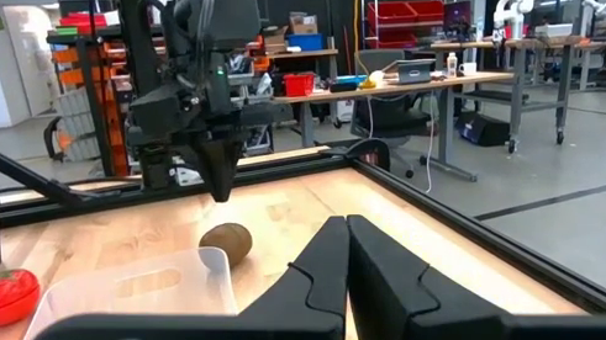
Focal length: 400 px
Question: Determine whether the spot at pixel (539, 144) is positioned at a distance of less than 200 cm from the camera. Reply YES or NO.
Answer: NO.

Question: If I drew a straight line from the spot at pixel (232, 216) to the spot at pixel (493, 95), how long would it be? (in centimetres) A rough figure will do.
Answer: 350 cm.

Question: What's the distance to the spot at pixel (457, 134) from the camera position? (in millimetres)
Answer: 4036 mm.

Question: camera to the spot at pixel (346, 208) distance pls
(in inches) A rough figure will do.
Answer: 24 in.

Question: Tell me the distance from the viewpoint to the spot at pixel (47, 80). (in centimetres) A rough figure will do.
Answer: 478 cm.

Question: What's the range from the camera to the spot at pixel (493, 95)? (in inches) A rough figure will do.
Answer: 139 in.

